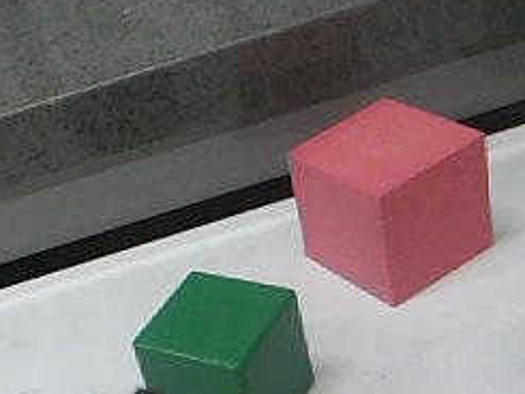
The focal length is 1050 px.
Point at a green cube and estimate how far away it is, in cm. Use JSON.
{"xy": [219, 352], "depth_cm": 39.3}
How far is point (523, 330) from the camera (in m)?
0.43
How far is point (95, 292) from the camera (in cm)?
53.1
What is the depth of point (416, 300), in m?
0.46
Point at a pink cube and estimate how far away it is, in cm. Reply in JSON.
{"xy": [391, 185], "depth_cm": 43.5}
